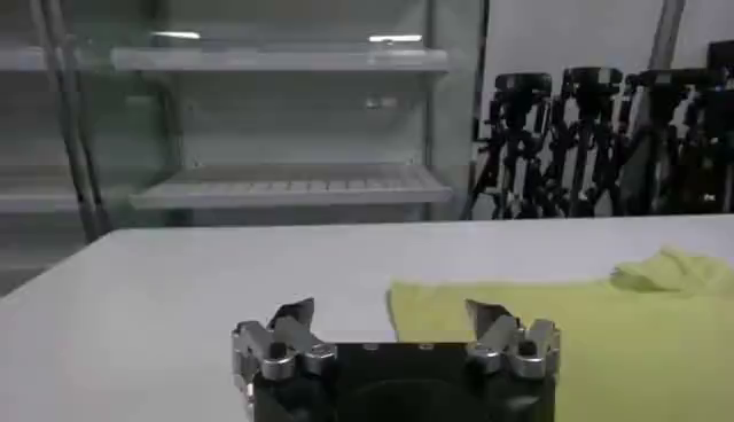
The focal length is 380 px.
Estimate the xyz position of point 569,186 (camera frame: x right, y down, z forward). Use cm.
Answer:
(70.5, -10.3, 132.0)

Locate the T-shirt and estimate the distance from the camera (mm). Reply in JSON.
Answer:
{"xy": [572, 331], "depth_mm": 354}

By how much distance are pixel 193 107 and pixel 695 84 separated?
5.407 feet

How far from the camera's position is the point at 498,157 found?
49.98 inches

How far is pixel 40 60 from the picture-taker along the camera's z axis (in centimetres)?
89.8

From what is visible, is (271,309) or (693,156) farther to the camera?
(693,156)

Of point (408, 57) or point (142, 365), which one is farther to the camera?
point (408, 57)

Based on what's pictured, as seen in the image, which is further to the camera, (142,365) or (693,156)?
(693,156)

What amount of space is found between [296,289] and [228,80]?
1113mm

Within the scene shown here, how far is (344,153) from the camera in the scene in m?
1.421

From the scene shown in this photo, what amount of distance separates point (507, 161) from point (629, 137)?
0.568 metres

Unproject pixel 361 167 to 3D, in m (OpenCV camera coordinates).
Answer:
(-0.023, -0.172, 1.369)

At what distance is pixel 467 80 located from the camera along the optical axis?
38.34 inches

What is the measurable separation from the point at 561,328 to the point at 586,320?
0.114ft

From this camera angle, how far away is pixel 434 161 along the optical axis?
131.0 cm

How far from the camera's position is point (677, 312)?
1.264 ft

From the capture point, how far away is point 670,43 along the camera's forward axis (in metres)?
1.604

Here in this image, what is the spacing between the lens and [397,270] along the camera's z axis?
1.576ft
